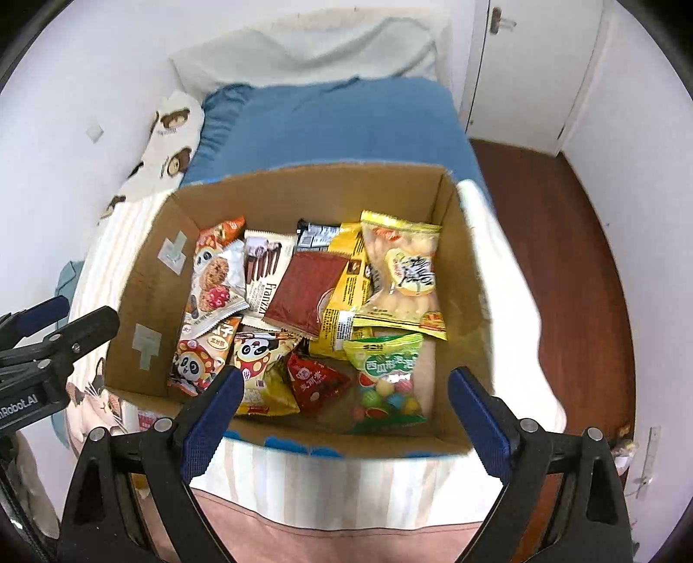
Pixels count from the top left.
### Less than 7 inches between the lens and the spot at (156, 215)? Write 1 for yes and 0 for no.
0

### How far into the scene is the spot at (552, 180), counting from the camera? Use a full sentence.
The z-distance from the camera to the spot at (552, 180) is 52.4 inches.

### Give the 3D distance separating the spot at (136, 389) and the spot at (552, 180). Use a full sentence.
The distance from the spot at (136, 389) to the spot at (552, 180) is 85.9 inches.

### What is the distance between the camera and the spot at (149, 330)? Use a full sentence.
From the viewpoint of this photo, the spot at (149, 330) is 10.0 inches away.

### Pick the farther one: the spot at (241, 165) or the spot at (136, 389). Use a full sentence.
Of the spot at (241, 165) and the spot at (136, 389), the camera is farther from the spot at (241, 165).

### At what distance from the camera does the spot at (191, 83) appear? Use a full sentence.
The camera's distance to the spot at (191, 83) comes out to 38.1 inches.

### depth of the spot at (389, 493)
Use a full sentence.
The spot at (389, 493) has a depth from the camera of 8.6 inches.

